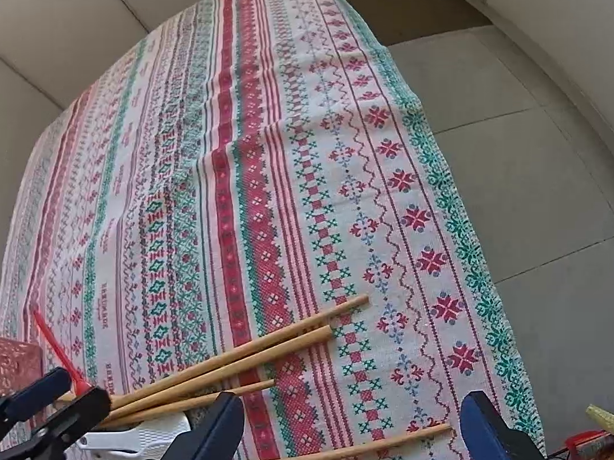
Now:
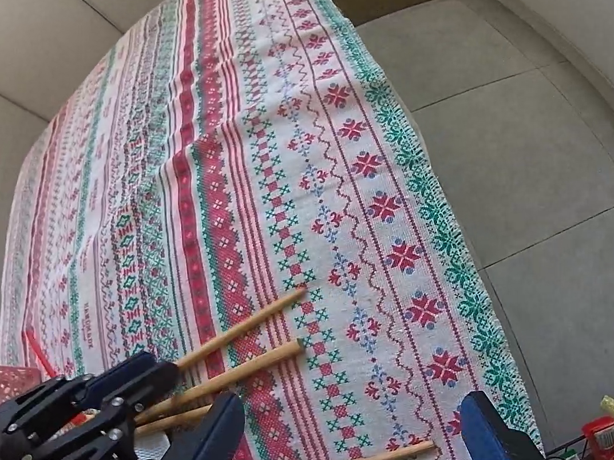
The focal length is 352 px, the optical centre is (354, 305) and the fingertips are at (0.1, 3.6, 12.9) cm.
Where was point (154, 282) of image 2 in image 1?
[185, 268]
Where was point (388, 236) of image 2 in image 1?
[419, 243]
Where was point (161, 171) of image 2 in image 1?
[198, 164]
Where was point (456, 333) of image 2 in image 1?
[473, 329]
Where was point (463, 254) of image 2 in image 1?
[481, 264]
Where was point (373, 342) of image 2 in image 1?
[400, 334]
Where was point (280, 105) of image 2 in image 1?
[323, 118]
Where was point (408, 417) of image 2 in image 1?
[429, 401]
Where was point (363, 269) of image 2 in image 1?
[395, 269]
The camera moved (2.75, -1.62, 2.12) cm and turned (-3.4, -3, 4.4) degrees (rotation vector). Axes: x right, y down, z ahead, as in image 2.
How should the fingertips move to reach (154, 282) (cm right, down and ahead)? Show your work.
Match in image 1: (185, 268)
Lens distortion: too large to triangulate
Depth ≈ 22.2 cm
Right of the camera ≈ -14.3 cm
Down from the camera ≈ -1.6 cm
Offset = (right, down, depth) - fingertips = (-14.3, -1.6, 22.2) - (0.1, 3.6, 12.9) = (-14.4, -5.2, 9.3) cm
Is that point where the fingertips would close? no
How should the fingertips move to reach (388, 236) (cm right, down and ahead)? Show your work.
Match in image 1: (419, 243)
Lens distortion: small
Corrected for the turn = (419, 243) rotated by (3.4, 3, -4.4) degrees = (433, 215)
Parallax in x = 433 - 388 = 45 px
Pixels from centre = 433 - 354 = 79 px
Depth = (focal length · move right - pixels from centre · move ahead) / parallax = (352 · 2.75 - 79 · 2.12) / 45 = (968 - 167.48) / 45 = 800.52 / 45 = 17.8 cm
Right of the camera = (x - centre x) · depth / focal length = (388 - 354) · 17.8 / 352 = 1.7 cm
Down from the camera = (y - centre y) · depth / focal length = (236 - 305) · 17.8 / 352 = -3.5 cm
Offset = (right, down, depth) - fingertips = (1.7, -3.5, 17.8) - (0.1, 3.6, 12.9) = (1.6, -7.1, 4.9) cm
Is that point where the fingertips would close? no
